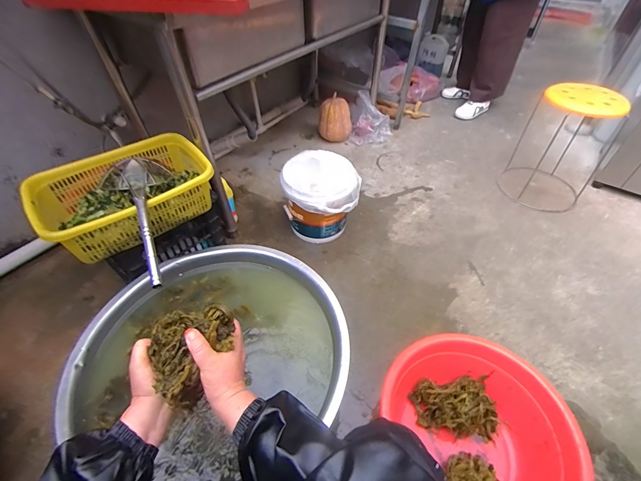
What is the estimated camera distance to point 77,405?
2.394ft

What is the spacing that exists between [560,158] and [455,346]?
1.253m

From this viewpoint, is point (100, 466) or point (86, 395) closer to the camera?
point (100, 466)

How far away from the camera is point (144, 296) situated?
0.918 m

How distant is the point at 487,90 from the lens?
5.930 feet

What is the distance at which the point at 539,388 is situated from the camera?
724mm

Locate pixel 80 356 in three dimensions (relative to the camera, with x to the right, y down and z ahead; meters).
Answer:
(-0.585, 0.284, 0.773)

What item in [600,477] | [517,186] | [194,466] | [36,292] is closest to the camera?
[194,466]

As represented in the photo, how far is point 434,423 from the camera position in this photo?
0.794 metres

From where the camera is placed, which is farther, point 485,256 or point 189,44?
point 485,256

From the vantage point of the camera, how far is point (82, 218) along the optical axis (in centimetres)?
82.3

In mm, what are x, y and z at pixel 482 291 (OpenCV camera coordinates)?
(555, 173, 1083)

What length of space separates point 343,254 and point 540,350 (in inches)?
26.73

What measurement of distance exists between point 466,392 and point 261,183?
1.132 meters

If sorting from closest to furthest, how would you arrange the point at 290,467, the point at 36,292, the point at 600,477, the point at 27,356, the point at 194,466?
the point at 290,467 < the point at 194,466 < the point at 600,477 < the point at 27,356 < the point at 36,292

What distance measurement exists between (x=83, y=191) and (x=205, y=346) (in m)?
0.794

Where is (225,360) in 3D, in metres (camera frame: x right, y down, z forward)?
(-0.129, 0.163, 0.431)

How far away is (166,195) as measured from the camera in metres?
0.824

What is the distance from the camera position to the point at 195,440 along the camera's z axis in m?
0.684

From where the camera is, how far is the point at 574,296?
41.73 inches

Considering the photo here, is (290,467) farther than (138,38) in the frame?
No

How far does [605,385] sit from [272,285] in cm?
97.1

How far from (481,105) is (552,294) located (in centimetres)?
126.1
